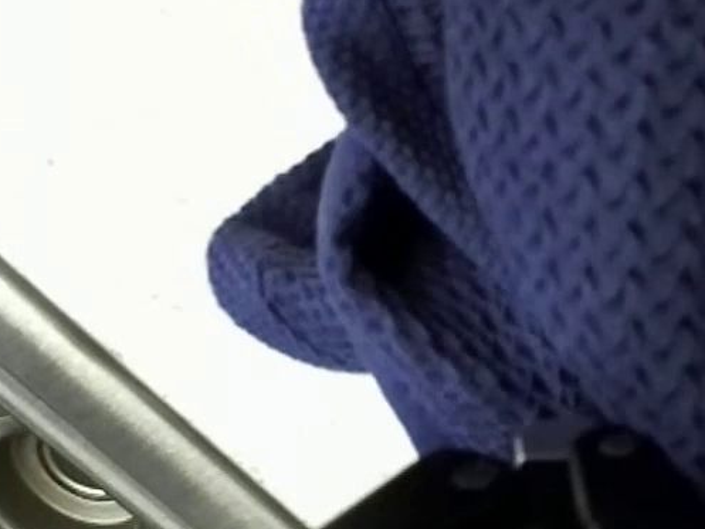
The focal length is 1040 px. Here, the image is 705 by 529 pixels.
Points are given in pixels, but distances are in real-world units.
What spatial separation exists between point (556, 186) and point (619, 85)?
0.014m

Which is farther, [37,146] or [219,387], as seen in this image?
[219,387]

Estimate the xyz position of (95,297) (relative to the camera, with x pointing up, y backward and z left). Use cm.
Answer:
(-1.0, -31.4, 7.4)

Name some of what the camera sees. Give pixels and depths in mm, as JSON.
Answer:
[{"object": "purple-blue towel", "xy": [683, 102], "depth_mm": 120}]

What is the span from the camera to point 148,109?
0.279 metres

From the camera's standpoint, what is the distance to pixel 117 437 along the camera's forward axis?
1.116 ft

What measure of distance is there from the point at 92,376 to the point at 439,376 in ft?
0.671

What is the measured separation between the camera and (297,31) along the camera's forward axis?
0.258 meters

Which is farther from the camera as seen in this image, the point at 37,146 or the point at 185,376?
the point at 185,376

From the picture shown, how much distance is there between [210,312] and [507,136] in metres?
0.188

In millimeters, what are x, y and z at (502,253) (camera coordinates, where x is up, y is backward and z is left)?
(2, -137, -20)

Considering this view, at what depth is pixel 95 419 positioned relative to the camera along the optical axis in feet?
1.109

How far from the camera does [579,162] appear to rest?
12.5 centimetres

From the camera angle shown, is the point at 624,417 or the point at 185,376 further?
the point at 185,376

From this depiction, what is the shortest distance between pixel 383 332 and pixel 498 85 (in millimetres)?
42

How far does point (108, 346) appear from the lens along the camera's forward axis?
0.322 m

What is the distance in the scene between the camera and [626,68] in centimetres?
12.1

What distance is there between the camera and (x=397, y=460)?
0.316 metres
